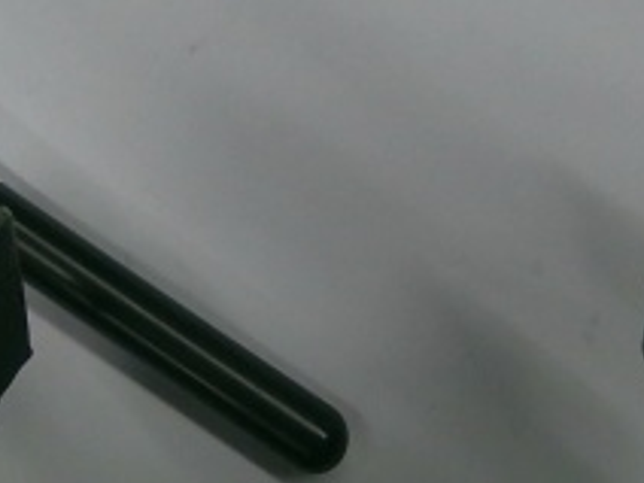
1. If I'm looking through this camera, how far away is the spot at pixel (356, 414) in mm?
It's about 119 mm away.
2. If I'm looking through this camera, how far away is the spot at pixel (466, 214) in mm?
It's about 128 mm away.
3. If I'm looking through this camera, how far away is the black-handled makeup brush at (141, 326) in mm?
It's about 110 mm away.
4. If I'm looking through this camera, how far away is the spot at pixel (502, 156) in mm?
It's about 131 mm away.
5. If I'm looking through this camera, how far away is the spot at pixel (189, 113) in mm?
It's about 127 mm away.
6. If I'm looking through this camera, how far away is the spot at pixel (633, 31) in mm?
It's about 138 mm away.
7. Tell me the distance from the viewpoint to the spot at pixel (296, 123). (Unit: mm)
129 mm or so.
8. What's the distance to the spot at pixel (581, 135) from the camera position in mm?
It's about 133 mm away.
